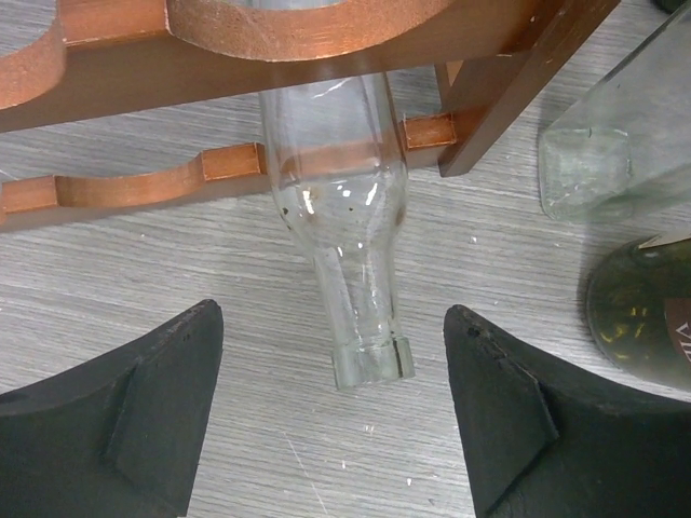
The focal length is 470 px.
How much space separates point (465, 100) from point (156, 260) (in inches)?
6.95

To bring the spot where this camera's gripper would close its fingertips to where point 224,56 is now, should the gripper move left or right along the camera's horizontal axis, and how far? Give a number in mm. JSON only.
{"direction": "left", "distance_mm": 27}

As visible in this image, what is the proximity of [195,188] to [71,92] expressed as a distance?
10.3 centimetres

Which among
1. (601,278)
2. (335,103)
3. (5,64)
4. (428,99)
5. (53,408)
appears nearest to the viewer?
(53,408)

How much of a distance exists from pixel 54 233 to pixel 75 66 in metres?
0.173

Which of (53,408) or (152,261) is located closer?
(53,408)

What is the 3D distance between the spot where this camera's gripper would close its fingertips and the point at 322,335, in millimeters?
101

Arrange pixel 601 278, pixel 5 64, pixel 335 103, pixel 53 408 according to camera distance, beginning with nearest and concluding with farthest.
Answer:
pixel 53 408, pixel 5 64, pixel 335 103, pixel 601 278

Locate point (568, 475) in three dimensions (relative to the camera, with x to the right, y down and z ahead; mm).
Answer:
(34, 33, 70)

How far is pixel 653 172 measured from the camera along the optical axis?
0.179 m

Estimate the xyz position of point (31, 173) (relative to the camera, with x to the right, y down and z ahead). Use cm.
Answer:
(-17.6, -4.8, 25.7)

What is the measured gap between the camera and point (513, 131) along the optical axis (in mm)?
260

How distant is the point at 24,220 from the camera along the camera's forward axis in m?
0.230

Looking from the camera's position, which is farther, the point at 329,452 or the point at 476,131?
the point at 329,452

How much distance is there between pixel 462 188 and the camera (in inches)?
10.09

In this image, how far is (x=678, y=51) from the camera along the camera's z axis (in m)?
0.154

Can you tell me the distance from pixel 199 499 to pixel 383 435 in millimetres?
101

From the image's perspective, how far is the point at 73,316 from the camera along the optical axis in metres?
0.249

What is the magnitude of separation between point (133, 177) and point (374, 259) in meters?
0.139

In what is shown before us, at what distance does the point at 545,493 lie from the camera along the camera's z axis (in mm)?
78

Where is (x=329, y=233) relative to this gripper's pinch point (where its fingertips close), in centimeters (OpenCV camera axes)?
(-0.1, -2.8, 2.5)

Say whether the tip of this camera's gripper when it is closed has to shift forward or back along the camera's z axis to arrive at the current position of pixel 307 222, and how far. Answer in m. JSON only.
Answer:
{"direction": "forward", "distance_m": 0.025}

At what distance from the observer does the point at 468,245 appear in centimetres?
25.3

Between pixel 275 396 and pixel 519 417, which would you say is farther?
pixel 275 396

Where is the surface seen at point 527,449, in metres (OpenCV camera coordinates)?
(0.033, 0.035, 0.085)

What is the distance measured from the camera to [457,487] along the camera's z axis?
0.239 meters

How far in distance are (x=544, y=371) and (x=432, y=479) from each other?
0.174 metres
